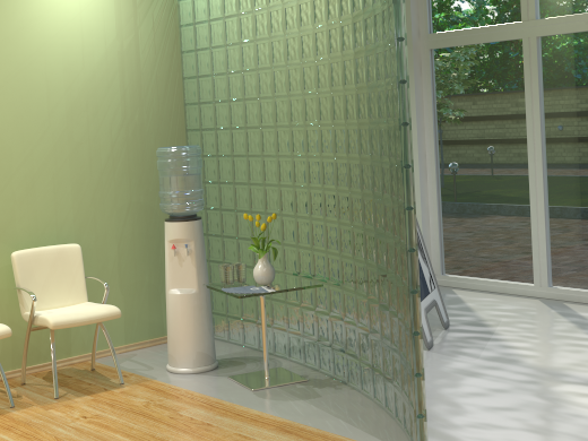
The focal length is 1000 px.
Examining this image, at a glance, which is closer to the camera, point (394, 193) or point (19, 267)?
point (394, 193)

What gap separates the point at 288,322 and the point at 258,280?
635mm

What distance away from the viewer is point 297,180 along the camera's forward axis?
6569 millimetres

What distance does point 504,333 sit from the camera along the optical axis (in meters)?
7.40

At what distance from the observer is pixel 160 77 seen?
7.52 m

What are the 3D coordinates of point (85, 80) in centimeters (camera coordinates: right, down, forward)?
(-150, -100, 711)

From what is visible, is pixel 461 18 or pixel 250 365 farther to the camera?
pixel 461 18

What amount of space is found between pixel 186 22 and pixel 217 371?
2652 millimetres

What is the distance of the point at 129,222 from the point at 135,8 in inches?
62.5

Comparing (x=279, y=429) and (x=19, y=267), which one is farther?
(x=19, y=267)

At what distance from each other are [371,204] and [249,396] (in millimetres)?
1438

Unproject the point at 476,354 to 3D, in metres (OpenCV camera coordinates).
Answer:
(1.22, 0.89, 6.82)

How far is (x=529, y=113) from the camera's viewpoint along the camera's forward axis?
8.47 metres

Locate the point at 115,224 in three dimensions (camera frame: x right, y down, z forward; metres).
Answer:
(-1.31, 0.03, 7.33)

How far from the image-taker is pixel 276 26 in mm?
6601

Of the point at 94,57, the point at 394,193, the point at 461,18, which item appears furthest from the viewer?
the point at 461,18

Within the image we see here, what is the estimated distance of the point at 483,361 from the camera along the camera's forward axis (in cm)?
663

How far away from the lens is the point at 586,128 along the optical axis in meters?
8.10

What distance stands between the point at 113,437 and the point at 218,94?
9.25ft

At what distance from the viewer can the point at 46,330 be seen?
7008 mm

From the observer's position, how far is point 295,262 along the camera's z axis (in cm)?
671

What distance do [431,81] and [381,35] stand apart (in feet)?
13.9

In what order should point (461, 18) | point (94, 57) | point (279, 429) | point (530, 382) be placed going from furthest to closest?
point (461, 18)
point (94, 57)
point (530, 382)
point (279, 429)
